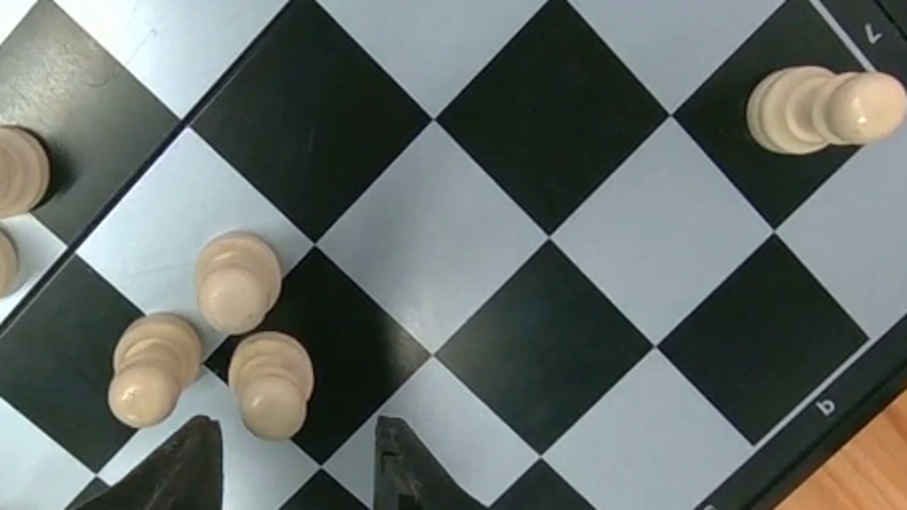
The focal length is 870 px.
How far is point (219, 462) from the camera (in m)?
0.139
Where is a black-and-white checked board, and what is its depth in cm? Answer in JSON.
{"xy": [406, 61], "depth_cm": 15.5}
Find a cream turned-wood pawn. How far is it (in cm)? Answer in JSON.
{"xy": [815, 111], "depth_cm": 14.5}
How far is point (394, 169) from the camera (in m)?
0.160
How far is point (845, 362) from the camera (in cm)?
17.4
